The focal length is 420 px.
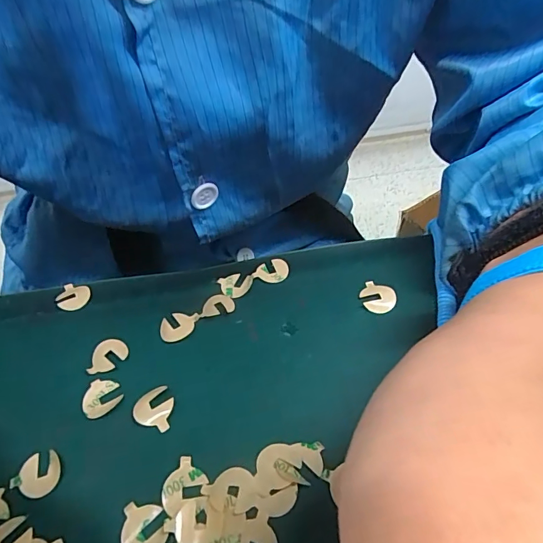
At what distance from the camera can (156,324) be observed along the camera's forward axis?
214 mm

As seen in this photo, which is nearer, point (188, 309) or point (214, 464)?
point (214, 464)

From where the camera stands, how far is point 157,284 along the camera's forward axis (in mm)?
237

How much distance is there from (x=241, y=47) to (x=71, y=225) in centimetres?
22.3

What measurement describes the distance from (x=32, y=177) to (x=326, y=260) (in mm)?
183

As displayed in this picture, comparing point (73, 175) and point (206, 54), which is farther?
point (73, 175)

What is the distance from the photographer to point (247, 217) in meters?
0.323

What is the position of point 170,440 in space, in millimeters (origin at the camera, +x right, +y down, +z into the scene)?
(-42, 70, 174)

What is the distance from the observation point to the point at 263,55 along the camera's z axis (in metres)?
0.220

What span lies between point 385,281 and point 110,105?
171mm

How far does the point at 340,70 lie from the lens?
0.257m

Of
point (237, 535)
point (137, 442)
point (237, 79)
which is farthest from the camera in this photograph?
point (237, 79)

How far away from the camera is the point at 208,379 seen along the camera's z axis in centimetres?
19.2

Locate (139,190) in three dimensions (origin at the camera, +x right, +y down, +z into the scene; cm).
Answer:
(-8.7, -5.3, 27.8)

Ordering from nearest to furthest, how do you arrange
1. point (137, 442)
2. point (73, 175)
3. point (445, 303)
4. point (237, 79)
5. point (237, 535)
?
point (237, 535) → point (137, 442) → point (445, 303) → point (237, 79) → point (73, 175)

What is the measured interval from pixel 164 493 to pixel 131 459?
0.021 metres

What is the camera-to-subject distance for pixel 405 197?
1.333 metres

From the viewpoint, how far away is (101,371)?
7.81 inches

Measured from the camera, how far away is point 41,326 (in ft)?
0.727

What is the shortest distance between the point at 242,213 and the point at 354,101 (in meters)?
0.110

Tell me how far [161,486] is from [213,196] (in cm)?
18.3

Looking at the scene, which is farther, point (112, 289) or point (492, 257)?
point (112, 289)

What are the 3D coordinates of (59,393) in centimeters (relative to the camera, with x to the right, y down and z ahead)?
(-9.6, 5.5, 19.1)
